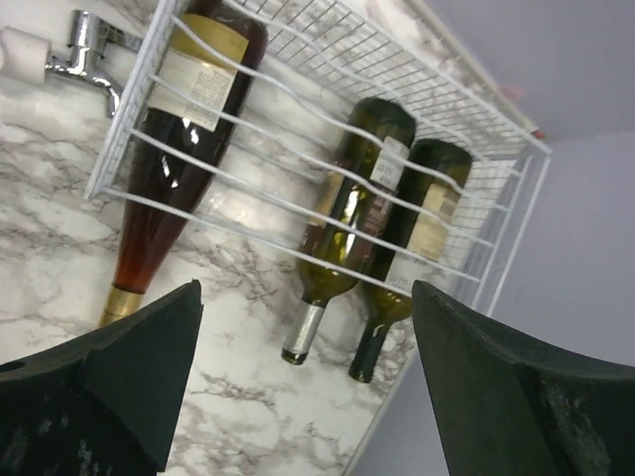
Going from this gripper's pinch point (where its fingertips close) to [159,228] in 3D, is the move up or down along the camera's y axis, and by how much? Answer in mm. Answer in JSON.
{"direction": "up", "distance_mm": 30}

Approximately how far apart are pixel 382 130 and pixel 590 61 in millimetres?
269

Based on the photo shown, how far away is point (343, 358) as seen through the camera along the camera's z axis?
507 mm

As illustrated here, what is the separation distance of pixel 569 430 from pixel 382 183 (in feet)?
1.15

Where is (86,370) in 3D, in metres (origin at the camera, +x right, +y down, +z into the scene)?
(-0.047, 0.026, 0.077)

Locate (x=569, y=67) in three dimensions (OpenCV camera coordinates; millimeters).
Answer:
(300, -209, 464)

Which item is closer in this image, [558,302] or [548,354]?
[548,354]

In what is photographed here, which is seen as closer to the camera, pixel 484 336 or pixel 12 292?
pixel 484 336

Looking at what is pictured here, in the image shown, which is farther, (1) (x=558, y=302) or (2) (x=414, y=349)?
(2) (x=414, y=349)

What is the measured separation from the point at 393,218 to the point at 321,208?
89 mm

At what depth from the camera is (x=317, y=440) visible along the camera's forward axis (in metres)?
0.51

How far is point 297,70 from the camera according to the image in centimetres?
42.5

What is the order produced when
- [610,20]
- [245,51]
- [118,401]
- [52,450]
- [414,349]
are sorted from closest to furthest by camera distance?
[52,450]
[118,401]
[245,51]
[610,20]
[414,349]

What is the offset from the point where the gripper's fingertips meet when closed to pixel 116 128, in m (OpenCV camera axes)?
(-0.123, -0.091, 0.095)

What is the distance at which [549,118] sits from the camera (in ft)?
1.85

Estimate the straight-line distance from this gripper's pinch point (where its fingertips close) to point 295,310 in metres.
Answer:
0.33

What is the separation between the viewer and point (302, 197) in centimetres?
44.9

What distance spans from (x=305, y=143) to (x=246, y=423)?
0.34 metres

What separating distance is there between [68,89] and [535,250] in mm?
569

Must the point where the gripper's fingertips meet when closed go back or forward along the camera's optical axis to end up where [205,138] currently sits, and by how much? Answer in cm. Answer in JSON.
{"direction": "forward", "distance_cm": 17.4}

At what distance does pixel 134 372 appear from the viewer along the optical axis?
0.316 feet

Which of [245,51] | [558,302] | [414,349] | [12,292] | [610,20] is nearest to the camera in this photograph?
[245,51]

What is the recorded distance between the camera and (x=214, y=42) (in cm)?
30.8

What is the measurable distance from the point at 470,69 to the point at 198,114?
1.291ft

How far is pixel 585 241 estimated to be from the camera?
479 millimetres

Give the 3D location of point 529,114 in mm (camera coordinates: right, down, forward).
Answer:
(312, -189, 577)

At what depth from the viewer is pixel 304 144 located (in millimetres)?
441
